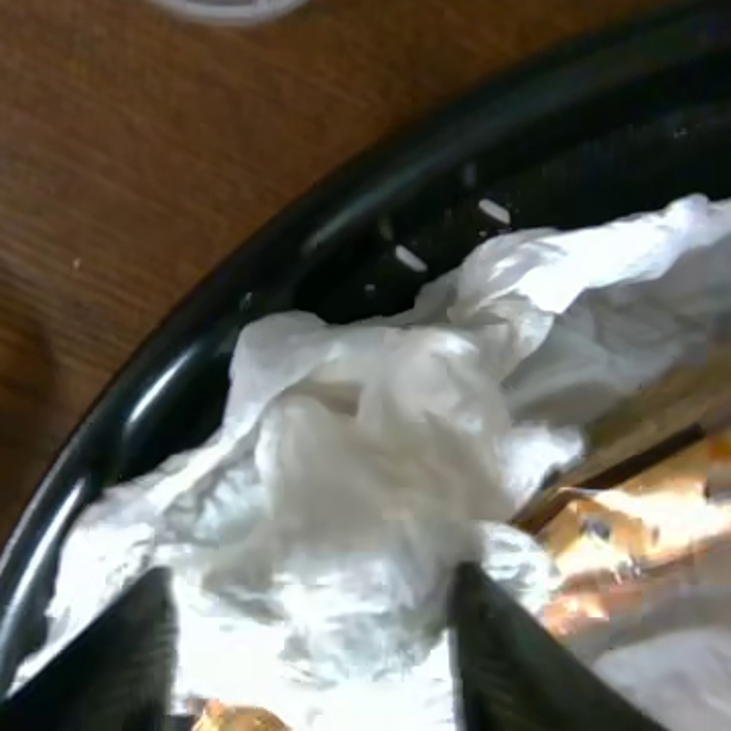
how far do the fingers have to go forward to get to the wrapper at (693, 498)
9 mm
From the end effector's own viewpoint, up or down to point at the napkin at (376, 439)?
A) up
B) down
A
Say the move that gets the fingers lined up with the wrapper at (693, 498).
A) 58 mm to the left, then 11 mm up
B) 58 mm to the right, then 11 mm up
B
